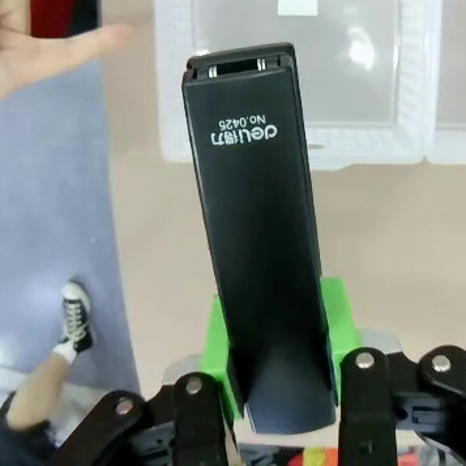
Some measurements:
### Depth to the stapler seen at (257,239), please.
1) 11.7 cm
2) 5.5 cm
1

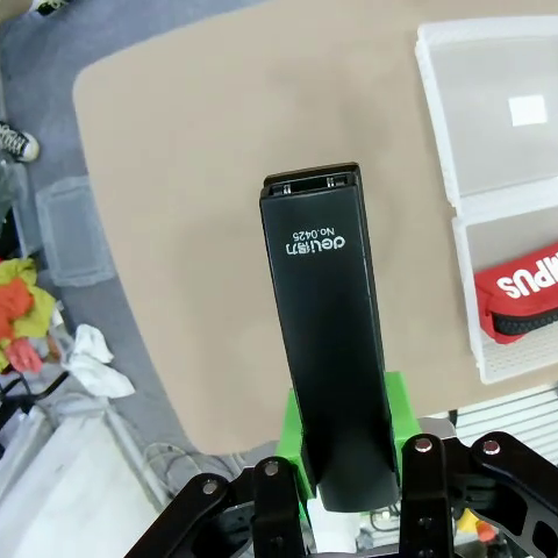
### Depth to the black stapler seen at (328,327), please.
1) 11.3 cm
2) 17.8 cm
1

